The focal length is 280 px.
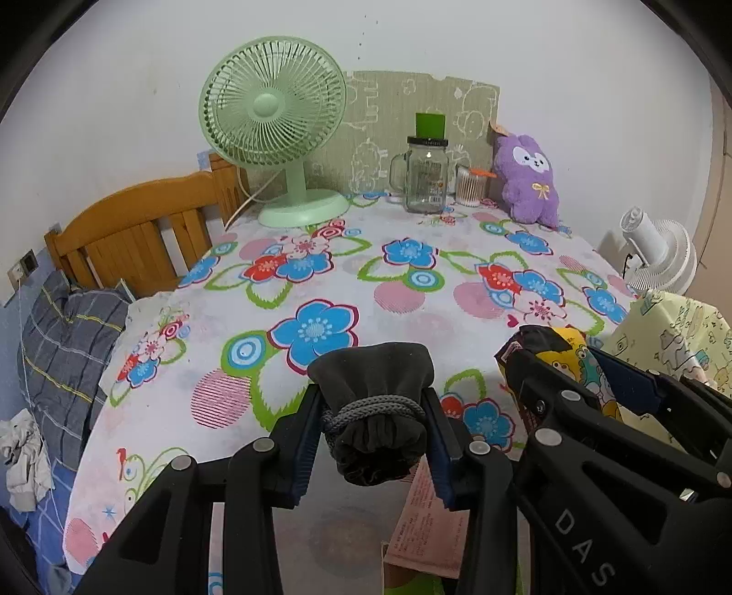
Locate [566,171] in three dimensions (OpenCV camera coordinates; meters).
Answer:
(0.510, -0.386, 0.519)

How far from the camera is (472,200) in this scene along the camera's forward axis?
52.6 centimetres

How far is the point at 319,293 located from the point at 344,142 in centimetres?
41.0

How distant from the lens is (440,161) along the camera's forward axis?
0.423 metres

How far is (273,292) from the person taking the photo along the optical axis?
309 millimetres

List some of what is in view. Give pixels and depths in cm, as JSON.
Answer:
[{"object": "dark drawstring pouch", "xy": [373, 403], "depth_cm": 9.4}, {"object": "floral tablecloth", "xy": [320, 275], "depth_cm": 33.3}]

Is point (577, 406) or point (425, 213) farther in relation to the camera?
point (425, 213)

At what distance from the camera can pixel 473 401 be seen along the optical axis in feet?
0.653

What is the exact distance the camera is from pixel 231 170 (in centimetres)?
49.4

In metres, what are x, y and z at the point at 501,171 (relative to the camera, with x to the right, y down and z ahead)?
(0.276, -0.310, 0.482)

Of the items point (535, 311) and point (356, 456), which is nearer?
point (356, 456)

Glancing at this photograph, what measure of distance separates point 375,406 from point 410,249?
316 mm

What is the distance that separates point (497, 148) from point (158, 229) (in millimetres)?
885

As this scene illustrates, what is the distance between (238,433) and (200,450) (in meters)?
0.035

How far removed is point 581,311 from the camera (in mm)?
274

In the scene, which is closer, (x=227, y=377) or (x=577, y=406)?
(x=577, y=406)

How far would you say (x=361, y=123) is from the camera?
48.8cm

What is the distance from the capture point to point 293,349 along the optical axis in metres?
0.242
